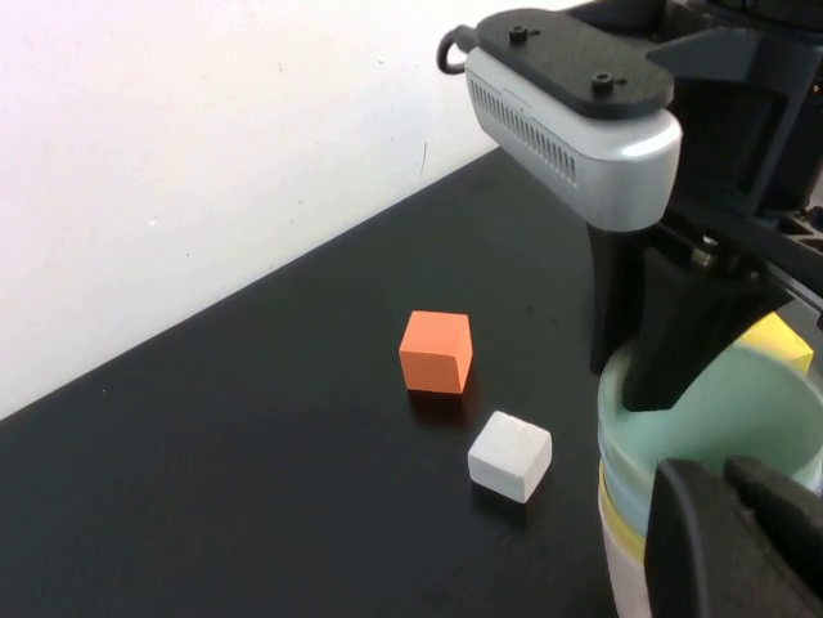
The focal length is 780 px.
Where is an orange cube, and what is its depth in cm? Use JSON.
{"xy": [436, 352], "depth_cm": 46.7}
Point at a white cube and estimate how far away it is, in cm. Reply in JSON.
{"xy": [511, 453], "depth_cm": 41.8}
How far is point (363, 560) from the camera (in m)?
0.415
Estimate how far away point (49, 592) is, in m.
0.431
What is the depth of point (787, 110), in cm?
18.2
